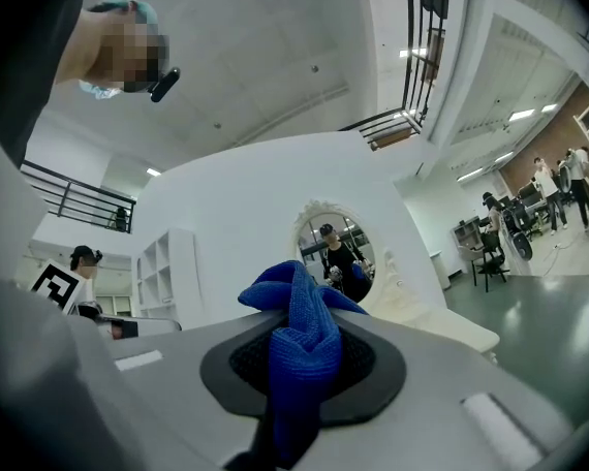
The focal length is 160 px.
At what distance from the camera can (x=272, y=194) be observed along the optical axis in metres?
1.124

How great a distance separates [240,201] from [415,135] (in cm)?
334.4

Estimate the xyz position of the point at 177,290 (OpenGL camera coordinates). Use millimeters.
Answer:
(-951, -452, -1083)

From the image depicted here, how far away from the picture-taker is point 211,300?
3.936 feet

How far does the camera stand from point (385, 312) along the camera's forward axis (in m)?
0.690

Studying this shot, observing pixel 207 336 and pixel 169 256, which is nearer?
pixel 207 336

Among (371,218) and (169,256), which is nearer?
(371,218)

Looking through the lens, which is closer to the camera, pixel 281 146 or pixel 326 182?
pixel 326 182

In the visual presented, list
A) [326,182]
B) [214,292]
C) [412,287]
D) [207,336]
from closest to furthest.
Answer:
[207,336] → [412,287] → [326,182] → [214,292]

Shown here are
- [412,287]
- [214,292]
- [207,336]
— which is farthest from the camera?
[214,292]

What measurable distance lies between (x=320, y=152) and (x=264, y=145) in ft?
1.873

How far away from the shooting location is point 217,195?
1.377m

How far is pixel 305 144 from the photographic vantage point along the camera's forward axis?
1.110 metres

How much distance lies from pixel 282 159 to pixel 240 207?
0.511 meters

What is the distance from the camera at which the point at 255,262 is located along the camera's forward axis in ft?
3.505

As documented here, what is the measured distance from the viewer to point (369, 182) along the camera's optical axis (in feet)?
2.852

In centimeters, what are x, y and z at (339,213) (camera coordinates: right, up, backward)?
(26.4, 13.0, -88.8)

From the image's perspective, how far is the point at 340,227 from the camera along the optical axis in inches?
35.96

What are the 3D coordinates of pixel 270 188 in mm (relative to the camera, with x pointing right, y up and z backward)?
(-186, 353, -1144)

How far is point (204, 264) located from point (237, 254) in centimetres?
40.9

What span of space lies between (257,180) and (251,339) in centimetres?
127.9

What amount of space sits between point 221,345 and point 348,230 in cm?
90.5

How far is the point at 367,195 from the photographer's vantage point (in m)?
0.859
